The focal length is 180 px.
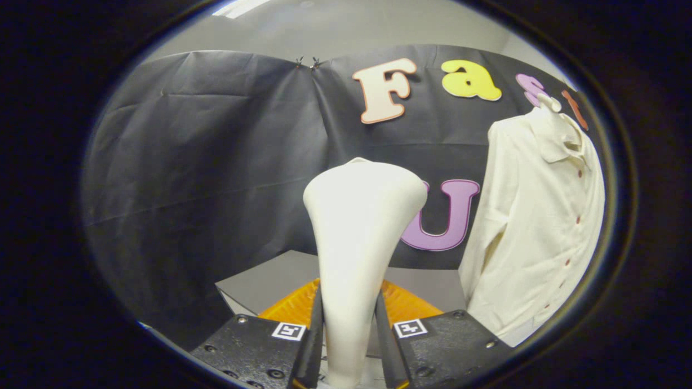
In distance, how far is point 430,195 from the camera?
0.570 metres

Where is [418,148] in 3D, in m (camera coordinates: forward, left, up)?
(0.559, -0.241, 0.177)

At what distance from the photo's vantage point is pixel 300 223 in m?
0.592

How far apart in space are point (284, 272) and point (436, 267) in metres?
0.537

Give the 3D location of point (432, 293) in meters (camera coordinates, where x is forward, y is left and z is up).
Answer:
(0.291, -0.179, -0.232)

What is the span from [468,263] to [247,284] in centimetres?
51.1

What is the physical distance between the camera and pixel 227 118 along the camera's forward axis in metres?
0.392

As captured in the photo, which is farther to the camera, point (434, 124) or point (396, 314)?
point (434, 124)

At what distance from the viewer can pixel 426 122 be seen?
20.81 inches

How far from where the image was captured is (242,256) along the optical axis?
46.2 centimetres

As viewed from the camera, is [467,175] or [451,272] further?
[467,175]

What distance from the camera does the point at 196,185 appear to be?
0.356 m

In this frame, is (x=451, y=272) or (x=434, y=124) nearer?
(x=451, y=272)

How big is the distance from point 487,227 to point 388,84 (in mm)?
623

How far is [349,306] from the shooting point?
0.292 feet

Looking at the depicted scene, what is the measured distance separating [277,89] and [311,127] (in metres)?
0.212

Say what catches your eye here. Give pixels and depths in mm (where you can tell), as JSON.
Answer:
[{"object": "grey table", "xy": [269, 281], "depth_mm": 365}, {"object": "cream garment steamer", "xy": [356, 233]}, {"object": "cream long-sleeved shirt", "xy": [538, 228]}]

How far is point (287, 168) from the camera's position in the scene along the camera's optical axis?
556 mm
